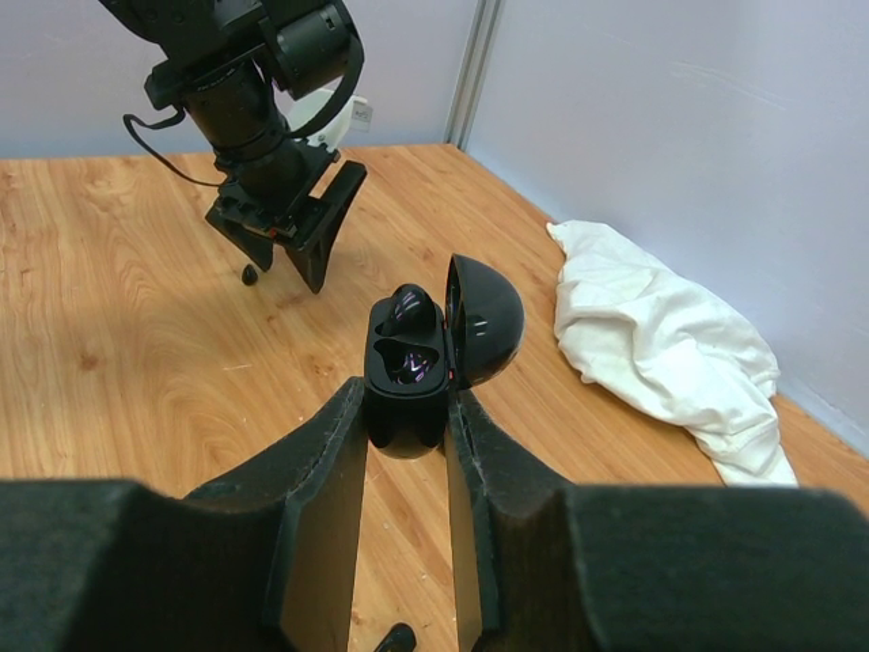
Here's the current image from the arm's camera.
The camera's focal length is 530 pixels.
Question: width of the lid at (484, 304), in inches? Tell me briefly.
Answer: The lid at (484, 304): about 0.7 inches.

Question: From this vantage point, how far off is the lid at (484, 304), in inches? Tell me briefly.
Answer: 4.9 inches from the camera.

